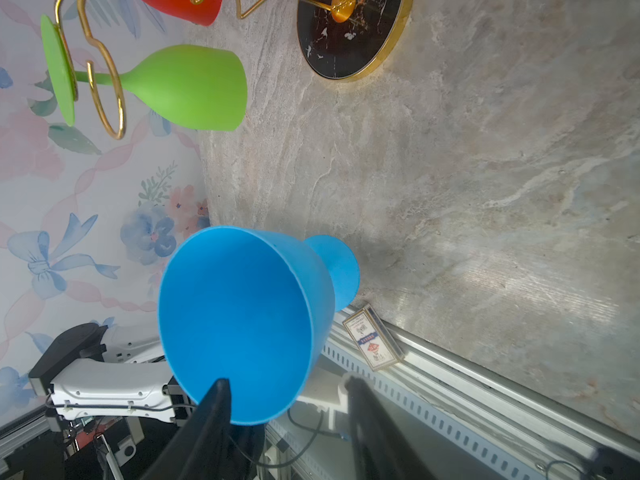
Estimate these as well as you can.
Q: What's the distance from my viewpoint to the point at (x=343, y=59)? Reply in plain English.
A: Along the camera's viewing axis, the point at (x=343, y=59) is 0.350 meters out.
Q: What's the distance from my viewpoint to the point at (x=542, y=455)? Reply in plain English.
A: Along the camera's viewing axis, the point at (x=542, y=455) is 0.354 meters out.
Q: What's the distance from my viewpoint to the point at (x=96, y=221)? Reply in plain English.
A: Along the camera's viewing axis, the point at (x=96, y=221) is 0.548 meters out.
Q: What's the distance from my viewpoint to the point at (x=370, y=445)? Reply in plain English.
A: Along the camera's viewing axis, the point at (x=370, y=445) is 0.074 meters out.
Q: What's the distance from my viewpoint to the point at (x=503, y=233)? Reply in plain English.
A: Along the camera's viewing axis, the point at (x=503, y=233) is 0.318 meters out.
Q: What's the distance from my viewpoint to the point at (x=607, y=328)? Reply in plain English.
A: Along the camera's viewing axis, the point at (x=607, y=328) is 0.290 meters out.
